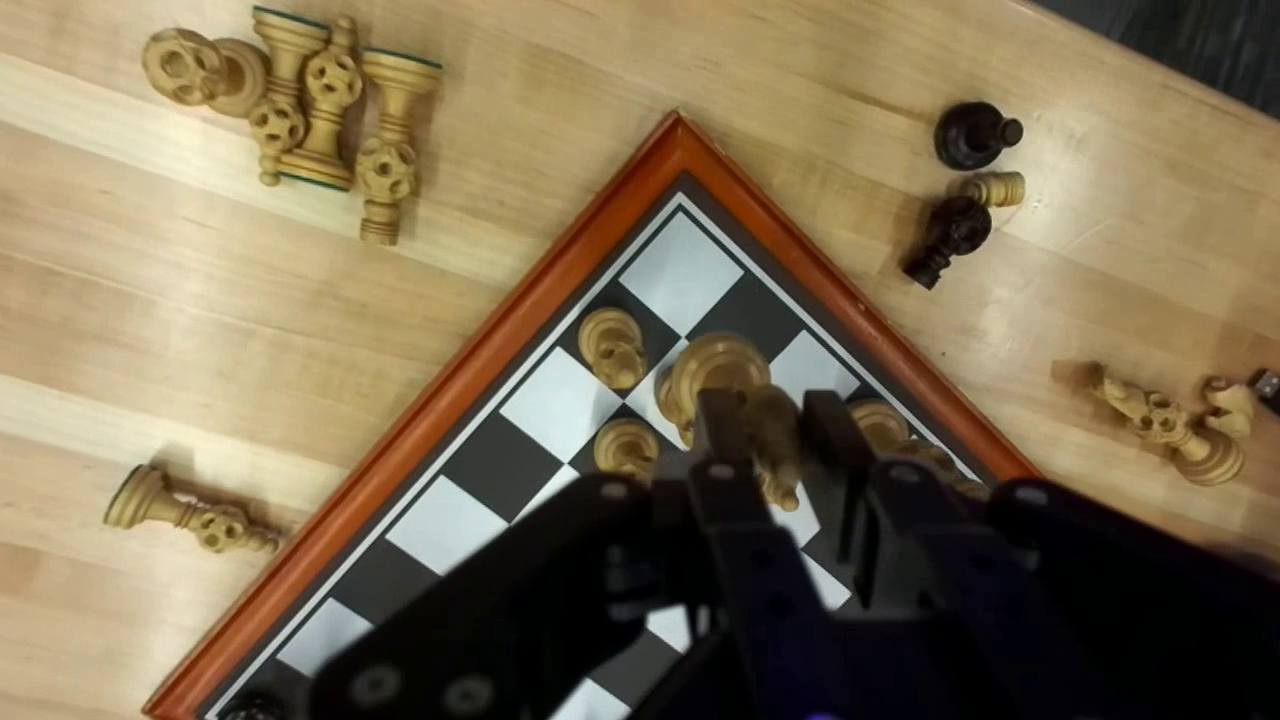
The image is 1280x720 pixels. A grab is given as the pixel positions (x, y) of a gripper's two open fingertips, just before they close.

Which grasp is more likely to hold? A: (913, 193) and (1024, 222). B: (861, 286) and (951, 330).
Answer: A

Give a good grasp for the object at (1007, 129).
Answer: [[913, 189], [1030, 214]]

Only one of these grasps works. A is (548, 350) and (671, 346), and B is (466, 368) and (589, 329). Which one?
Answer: A

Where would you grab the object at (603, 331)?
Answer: [[552, 368], [673, 328]]

